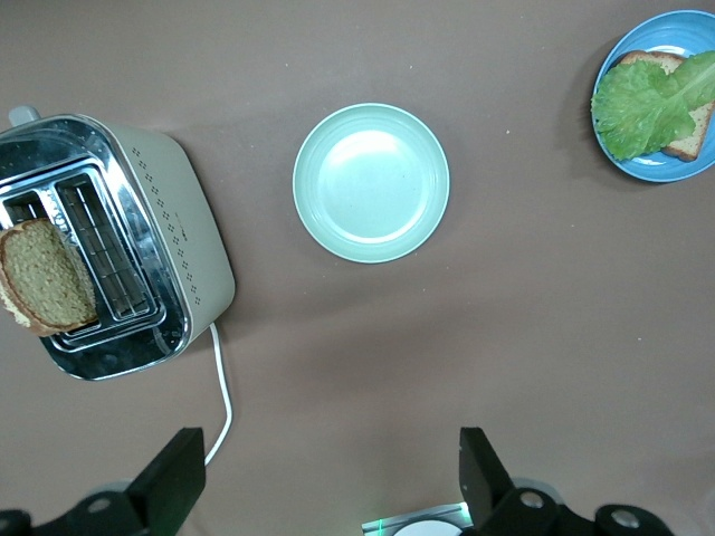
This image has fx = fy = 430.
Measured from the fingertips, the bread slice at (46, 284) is 36.7 centimeters away.
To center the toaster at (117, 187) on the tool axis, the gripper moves 21.4 centimeters to the left and 12.0 centimeters up.
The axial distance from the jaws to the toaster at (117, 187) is 24.2 centimeters.
